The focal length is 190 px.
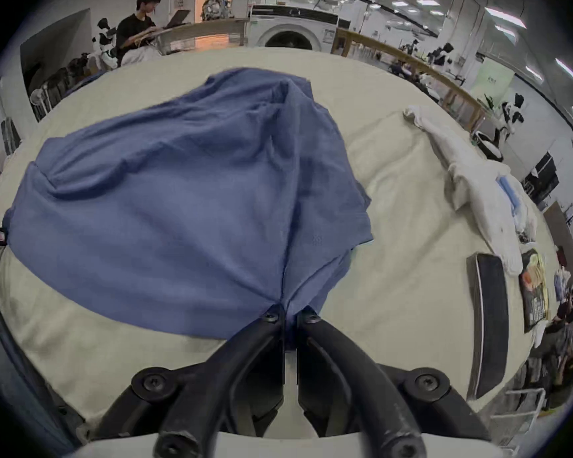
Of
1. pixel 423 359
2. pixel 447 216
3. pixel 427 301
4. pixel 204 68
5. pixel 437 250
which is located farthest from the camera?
pixel 204 68

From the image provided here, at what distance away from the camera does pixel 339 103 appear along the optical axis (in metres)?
0.26

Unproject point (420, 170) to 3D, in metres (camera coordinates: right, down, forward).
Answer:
(0.174, -0.076, 0.197)

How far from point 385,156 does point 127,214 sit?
0.28 meters

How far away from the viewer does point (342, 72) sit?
39.0 centimetres

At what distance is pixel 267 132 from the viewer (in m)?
0.16

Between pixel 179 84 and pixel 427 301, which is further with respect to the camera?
pixel 179 84

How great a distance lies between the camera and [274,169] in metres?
0.15

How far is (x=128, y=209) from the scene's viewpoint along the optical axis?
0.412 ft

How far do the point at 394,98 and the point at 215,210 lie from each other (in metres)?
0.49

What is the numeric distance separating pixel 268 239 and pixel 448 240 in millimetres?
185

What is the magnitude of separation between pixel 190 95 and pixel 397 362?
35.9 centimetres

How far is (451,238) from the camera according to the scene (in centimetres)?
15.3

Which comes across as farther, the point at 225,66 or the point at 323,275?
the point at 225,66

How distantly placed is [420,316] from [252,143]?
0.21 m

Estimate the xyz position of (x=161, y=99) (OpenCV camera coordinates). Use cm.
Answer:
(-22.5, -22.9, 23.6)

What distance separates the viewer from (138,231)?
12.0cm

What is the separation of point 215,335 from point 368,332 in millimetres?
101

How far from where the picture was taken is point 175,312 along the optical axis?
10.5 cm

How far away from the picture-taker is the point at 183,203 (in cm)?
13.2

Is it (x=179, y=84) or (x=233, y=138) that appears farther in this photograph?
(x=179, y=84)

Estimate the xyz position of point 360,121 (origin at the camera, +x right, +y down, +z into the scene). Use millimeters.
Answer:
(109, -159, 237)

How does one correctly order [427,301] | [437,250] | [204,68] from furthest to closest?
[204,68], [437,250], [427,301]
